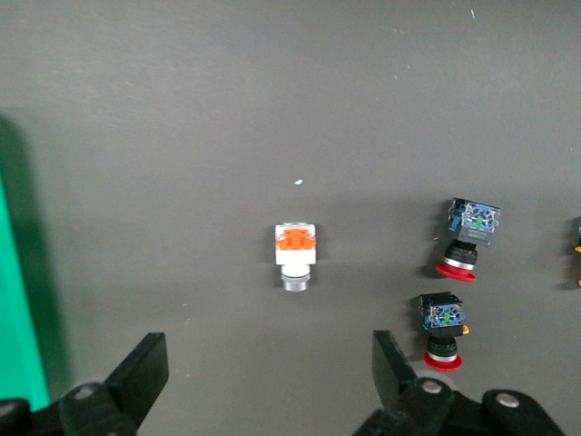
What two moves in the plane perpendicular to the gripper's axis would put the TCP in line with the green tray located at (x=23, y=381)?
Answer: 28.7 centimeters left, 13.1 centimeters down
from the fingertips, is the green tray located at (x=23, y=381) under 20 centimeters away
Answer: no
